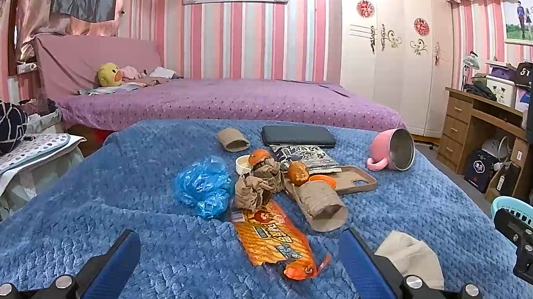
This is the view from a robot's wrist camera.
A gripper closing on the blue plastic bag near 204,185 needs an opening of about 3 inches.
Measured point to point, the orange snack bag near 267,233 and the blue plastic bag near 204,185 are 3 inches apart.
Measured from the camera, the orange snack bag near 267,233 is 9 inches away.
